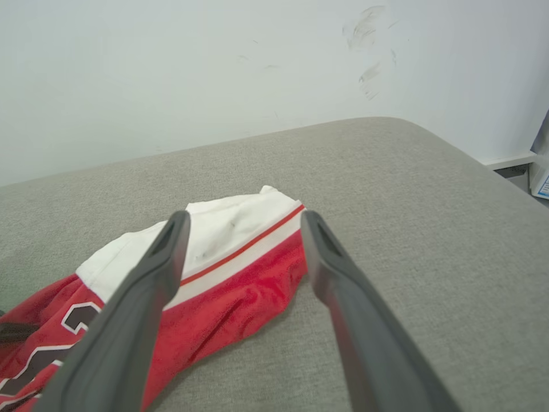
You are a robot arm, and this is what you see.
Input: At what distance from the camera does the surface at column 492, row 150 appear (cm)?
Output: 81.2 centimeters.
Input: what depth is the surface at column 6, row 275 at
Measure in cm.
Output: 24.3 centimeters.
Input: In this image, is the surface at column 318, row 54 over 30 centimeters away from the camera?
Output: Yes.
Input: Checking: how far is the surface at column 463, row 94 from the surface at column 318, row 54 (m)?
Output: 0.377 meters.
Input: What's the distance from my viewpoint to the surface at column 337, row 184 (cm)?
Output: 32.4 centimeters.
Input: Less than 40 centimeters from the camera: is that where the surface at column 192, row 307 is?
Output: Yes.
